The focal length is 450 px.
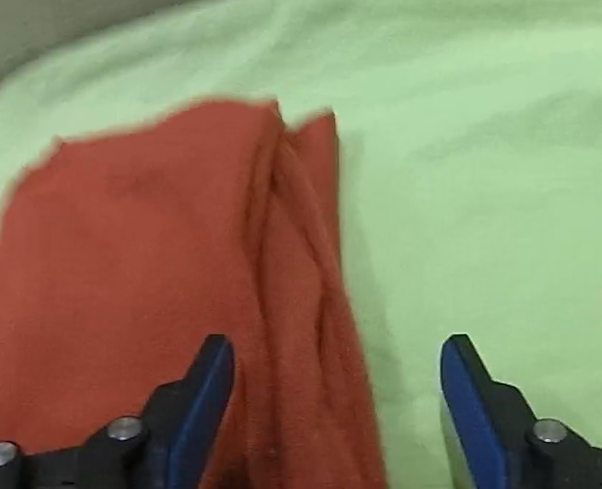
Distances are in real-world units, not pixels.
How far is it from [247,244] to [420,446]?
0.100 m

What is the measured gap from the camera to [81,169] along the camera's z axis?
231 mm

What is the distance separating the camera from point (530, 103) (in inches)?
8.17

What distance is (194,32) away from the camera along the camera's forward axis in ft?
1.036

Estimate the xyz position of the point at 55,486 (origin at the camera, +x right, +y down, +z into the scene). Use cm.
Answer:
(-4.9, 4.7, 6.8)

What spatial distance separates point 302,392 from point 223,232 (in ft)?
0.224

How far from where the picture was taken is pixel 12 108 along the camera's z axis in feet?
1.247

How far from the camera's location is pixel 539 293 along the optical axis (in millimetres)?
158

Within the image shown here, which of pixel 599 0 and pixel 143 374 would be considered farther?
pixel 599 0

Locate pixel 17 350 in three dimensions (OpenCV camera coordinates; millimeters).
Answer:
(-142, 53, 186)

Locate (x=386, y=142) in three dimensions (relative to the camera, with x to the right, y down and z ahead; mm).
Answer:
(43, -53, 224)

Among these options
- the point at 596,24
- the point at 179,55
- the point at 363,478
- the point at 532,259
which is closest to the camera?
the point at 363,478

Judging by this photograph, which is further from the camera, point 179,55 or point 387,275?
point 179,55

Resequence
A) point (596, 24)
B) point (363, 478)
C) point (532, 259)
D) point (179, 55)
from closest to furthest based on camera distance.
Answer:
point (363, 478) < point (532, 259) < point (596, 24) < point (179, 55)

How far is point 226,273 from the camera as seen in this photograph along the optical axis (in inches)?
6.62

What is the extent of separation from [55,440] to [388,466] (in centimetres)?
13.9

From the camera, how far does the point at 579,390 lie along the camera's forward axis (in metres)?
0.132

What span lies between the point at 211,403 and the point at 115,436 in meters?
0.029

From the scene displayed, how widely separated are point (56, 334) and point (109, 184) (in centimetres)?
8.1

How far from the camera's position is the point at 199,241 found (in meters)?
0.178

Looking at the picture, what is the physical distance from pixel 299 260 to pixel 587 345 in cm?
11.7

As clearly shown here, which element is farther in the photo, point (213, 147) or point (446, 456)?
point (213, 147)

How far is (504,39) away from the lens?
23.3 centimetres
